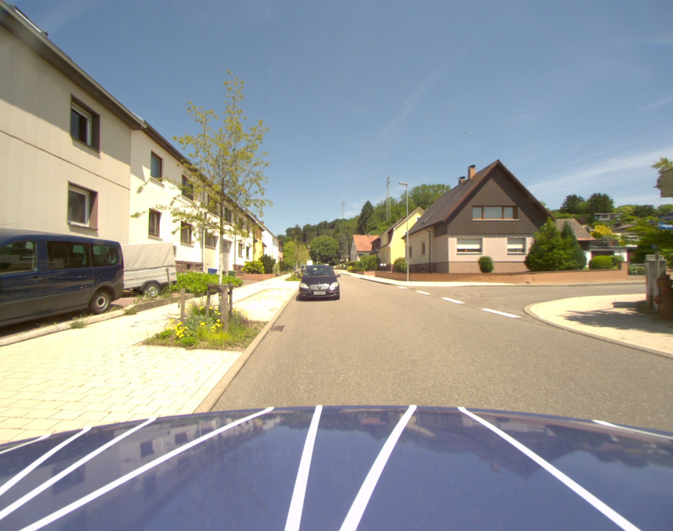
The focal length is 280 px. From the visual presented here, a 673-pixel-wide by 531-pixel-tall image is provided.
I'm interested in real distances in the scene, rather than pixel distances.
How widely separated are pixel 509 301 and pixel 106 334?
1362cm

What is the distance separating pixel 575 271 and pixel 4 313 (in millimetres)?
27923

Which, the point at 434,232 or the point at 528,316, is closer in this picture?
the point at 528,316

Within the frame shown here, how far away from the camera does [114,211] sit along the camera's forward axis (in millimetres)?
10294

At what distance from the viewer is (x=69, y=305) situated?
560 centimetres

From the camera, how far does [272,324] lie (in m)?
7.66

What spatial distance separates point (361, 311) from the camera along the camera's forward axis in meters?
9.76

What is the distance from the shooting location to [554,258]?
68.8ft

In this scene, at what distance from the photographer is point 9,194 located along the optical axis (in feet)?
21.6

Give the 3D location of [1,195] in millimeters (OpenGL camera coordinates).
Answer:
(-8357, 1748, -6401)

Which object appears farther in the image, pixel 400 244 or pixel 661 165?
pixel 400 244

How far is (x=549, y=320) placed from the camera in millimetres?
8048

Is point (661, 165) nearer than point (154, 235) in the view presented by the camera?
Yes

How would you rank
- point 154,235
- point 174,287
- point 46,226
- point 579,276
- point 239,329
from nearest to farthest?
point 239,329 < point 46,226 < point 174,287 < point 154,235 < point 579,276

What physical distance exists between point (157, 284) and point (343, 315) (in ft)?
22.9

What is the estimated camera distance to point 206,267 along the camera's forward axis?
66.7 ft

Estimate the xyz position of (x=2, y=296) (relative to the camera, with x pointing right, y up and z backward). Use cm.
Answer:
(-562, -52, -432)

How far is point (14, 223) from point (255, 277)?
2041 cm

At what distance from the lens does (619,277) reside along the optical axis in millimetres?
18465

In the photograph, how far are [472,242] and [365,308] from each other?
1814 cm

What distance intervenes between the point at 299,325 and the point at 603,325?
7.54m

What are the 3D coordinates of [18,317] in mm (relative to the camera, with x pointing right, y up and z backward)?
(-5702, -928, -4608)

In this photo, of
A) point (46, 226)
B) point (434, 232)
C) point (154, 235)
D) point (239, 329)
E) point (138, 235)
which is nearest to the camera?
point (239, 329)
